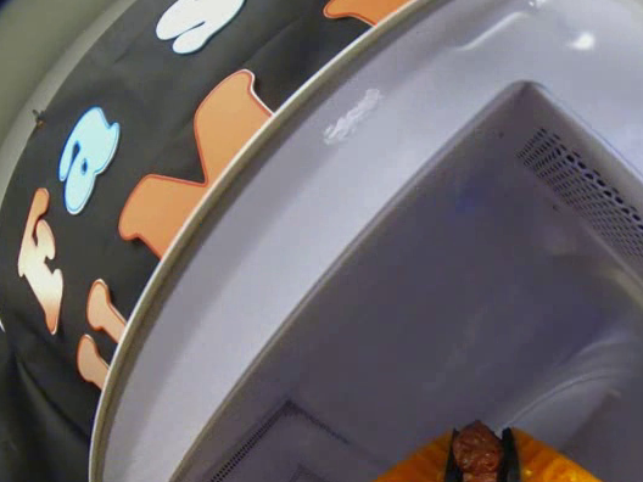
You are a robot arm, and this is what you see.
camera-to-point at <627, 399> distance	162 millimetres.
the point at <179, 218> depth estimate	576 millimetres.
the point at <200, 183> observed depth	562 millimetres.
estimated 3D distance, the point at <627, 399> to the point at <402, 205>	223 millimetres.
